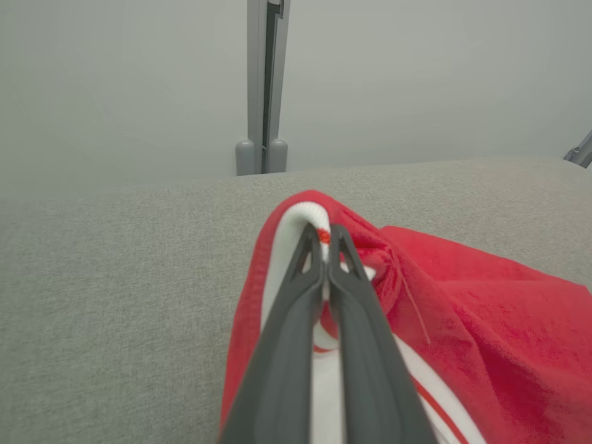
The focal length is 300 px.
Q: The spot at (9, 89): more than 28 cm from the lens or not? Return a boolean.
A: true
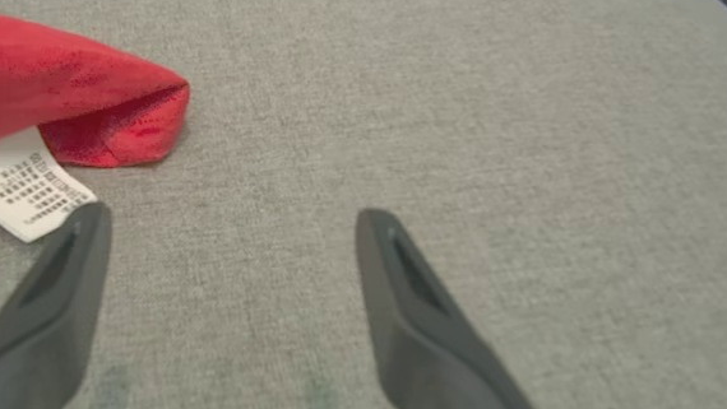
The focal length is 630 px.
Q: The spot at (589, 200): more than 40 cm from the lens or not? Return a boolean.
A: false
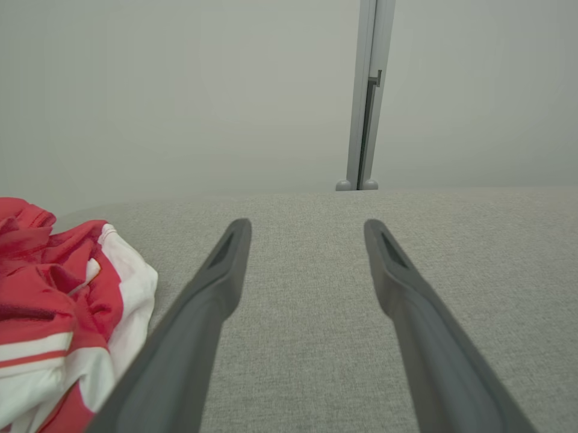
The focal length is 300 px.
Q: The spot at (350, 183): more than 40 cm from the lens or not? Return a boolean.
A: true
